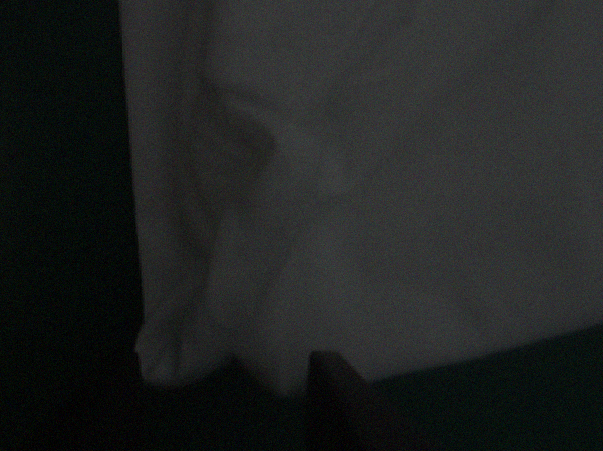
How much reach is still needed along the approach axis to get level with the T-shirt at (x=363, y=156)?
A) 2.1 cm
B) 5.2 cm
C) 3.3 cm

C

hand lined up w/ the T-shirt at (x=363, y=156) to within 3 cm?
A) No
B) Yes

A

